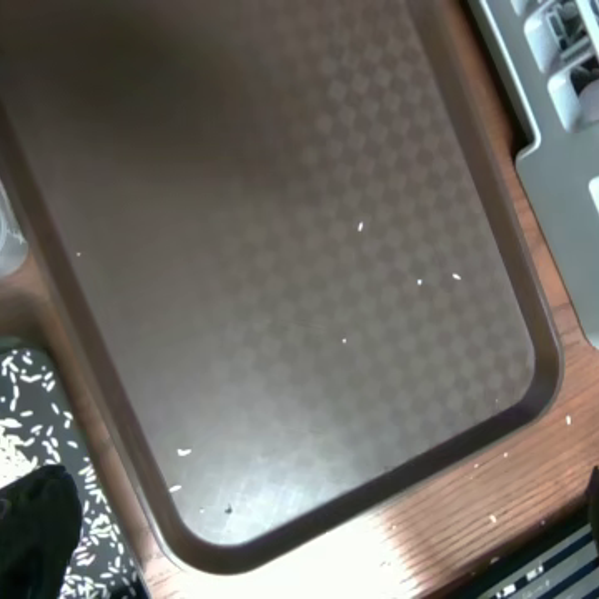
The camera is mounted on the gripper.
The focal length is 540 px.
Where do I need to move, side to side and up and down, to be pointing at the brown tray located at (x=238, y=147)? Use cm. Round it. Answer in JSON. Use signs: + is right and down. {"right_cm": -6, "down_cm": -1}
What's the approach-axis offset to the brown tray located at (x=238, y=147) from the fingertips? Use cm. Round it. Answer in JSON. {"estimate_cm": 28}
